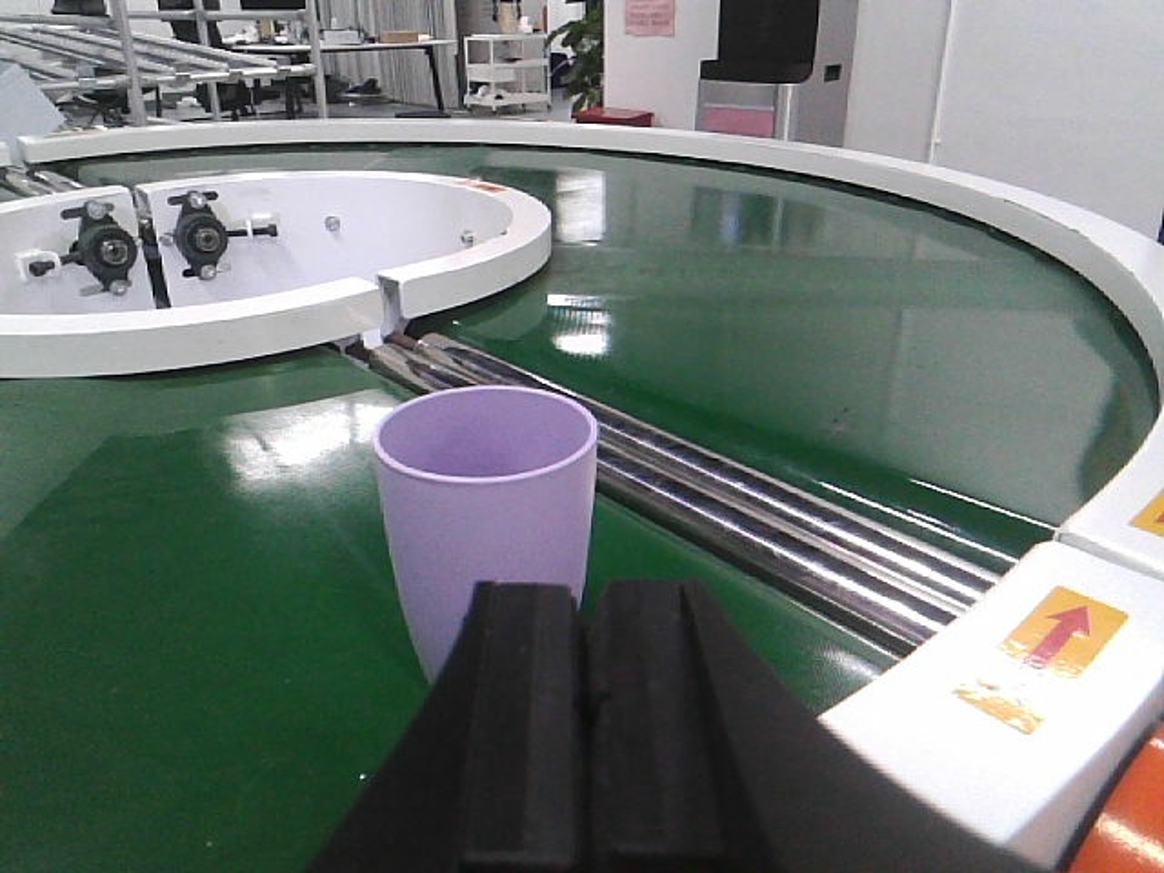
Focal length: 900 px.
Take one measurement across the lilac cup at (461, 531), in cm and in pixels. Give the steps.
Actual span ~ 7.0 cm
Opposite edges: (387, 544), (591, 510)
Span in pixels = sqrt((591 - 387)**2 + (544 - 510)**2) = 207 px
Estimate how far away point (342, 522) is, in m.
0.446
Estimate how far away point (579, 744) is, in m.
0.096
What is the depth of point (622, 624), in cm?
10.7
